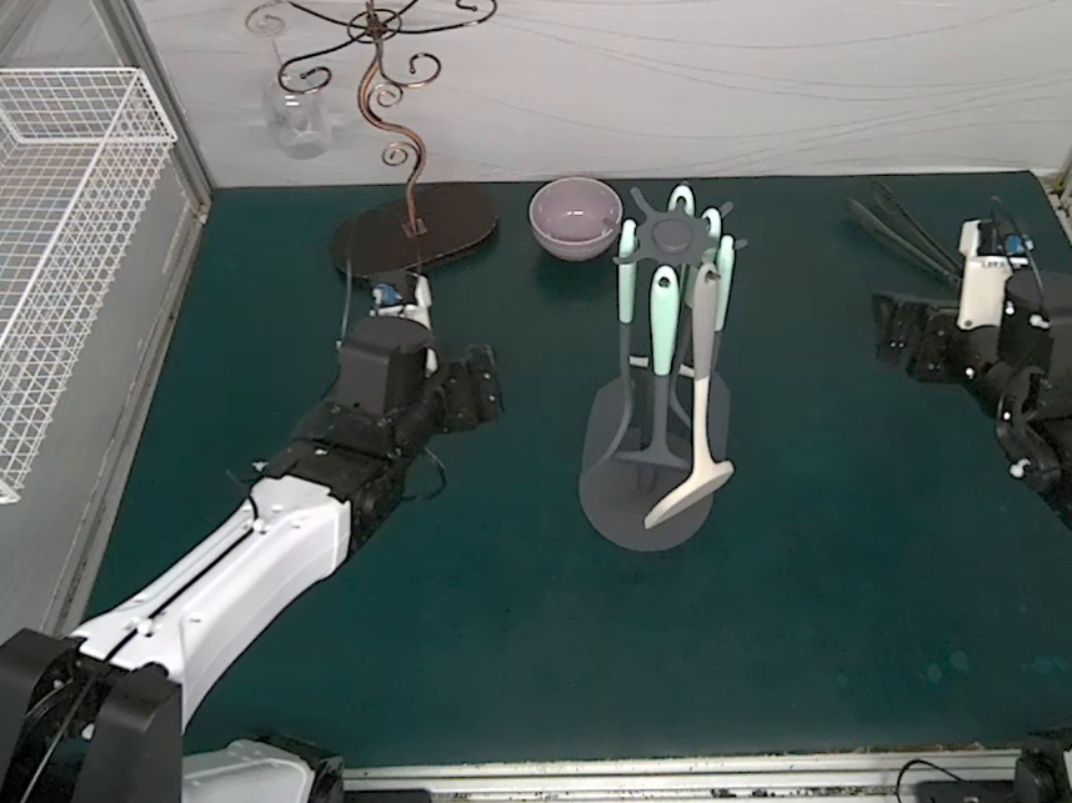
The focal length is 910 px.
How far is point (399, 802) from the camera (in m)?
0.766
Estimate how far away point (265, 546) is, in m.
0.538
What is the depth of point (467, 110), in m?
1.205
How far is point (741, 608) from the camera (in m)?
0.875
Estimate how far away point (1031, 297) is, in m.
0.656
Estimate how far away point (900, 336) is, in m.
0.781
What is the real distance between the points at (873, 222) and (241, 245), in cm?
81.2
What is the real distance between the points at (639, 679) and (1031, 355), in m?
0.466
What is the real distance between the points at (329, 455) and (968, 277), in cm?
52.4
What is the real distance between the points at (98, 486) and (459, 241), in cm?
48.3
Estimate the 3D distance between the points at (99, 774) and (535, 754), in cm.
46.5
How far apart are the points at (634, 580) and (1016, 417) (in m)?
0.415
